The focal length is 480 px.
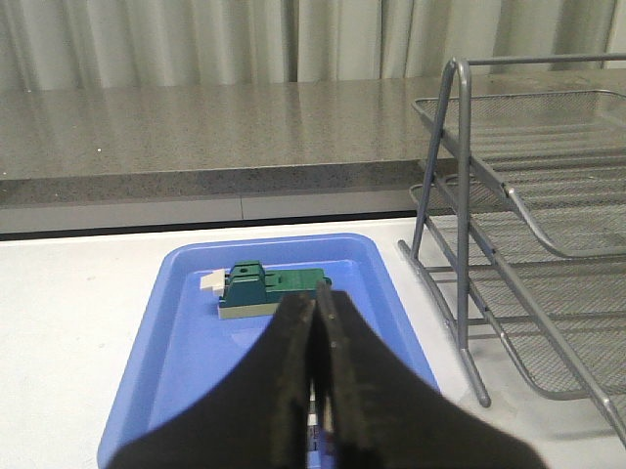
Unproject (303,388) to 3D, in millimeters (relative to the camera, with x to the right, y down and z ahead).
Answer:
(-2, 32, 89)

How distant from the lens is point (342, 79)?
3.940ft

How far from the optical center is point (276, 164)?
687 millimetres

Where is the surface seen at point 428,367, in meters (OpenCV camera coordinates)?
(0.098, 0.133, 0.412)

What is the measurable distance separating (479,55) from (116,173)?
0.94 meters

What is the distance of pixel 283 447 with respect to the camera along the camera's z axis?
6.2cm

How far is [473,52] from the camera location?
1.21 metres

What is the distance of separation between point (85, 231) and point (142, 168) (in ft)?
0.44

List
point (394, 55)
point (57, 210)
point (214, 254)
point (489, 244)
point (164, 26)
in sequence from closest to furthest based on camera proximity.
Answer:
point (489, 244), point (214, 254), point (57, 210), point (164, 26), point (394, 55)

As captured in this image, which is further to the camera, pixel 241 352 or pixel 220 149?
pixel 220 149

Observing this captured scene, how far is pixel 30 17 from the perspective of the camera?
1096mm

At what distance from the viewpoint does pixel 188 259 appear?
600mm

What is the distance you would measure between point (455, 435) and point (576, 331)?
48.1cm

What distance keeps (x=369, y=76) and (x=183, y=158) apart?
648 millimetres

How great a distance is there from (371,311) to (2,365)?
37.3 centimetres

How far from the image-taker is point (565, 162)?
1.584ft

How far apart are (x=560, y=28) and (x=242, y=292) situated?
110.5cm

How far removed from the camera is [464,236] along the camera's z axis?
16.86 inches

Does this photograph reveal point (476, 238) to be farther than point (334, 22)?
No

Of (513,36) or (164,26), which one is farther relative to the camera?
(513,36)

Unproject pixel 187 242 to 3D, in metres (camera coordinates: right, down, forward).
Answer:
(-0.178, 0.042, 0.677)

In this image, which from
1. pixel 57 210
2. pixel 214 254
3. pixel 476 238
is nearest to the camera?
pixel 476 238

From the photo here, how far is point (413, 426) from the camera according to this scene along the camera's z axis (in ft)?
0.21
